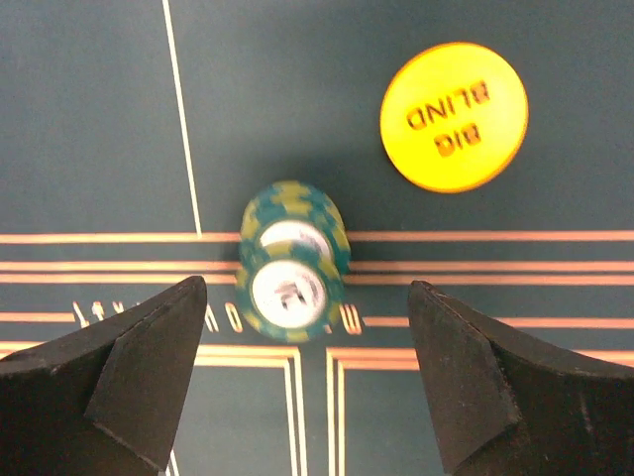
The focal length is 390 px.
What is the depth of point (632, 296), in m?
0.157
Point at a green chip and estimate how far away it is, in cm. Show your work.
Position in the image: (289, 288)
Opposite edges: (236, 292), (343, 292)
Size in pixels = 343 − 236 = 107 px
True size ≈ 3.9 cm
Depth = focal length × true size / size in pixels = 390 × 3.9 / 107 = 14.2 cm
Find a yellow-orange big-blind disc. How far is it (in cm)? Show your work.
Position in the image: (454, 109)
Opposite edges: (403, 67), (504, 168)
Size in pixels = √((504 − 403)² + (168 − 67)²) = 143 px
True size ≈ 5.0 cm
Depth = focal length × true size / size in pixels = 390 × 5.0 / 143 = 13.6 cm
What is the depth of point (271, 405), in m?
0.191
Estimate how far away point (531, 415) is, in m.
0.067
